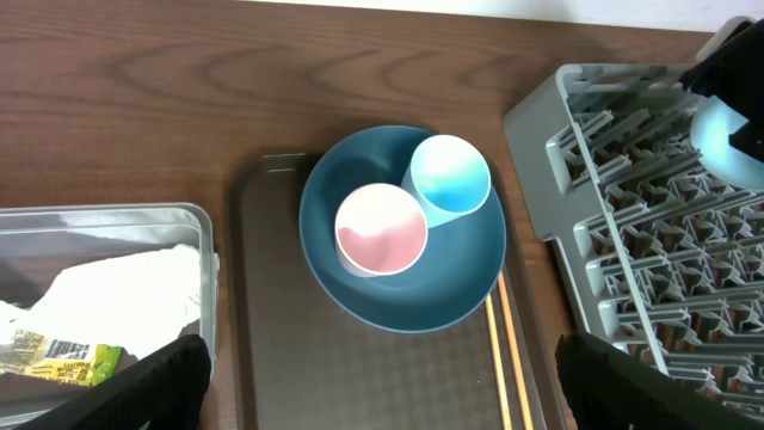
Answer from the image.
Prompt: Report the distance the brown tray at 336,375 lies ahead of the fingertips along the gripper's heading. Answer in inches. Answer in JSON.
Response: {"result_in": 7.2}

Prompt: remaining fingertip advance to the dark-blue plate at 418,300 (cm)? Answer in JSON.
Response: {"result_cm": 23.9}

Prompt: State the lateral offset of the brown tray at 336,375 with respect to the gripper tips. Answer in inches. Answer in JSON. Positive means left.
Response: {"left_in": 1.7}

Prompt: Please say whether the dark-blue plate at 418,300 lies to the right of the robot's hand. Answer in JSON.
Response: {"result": true}

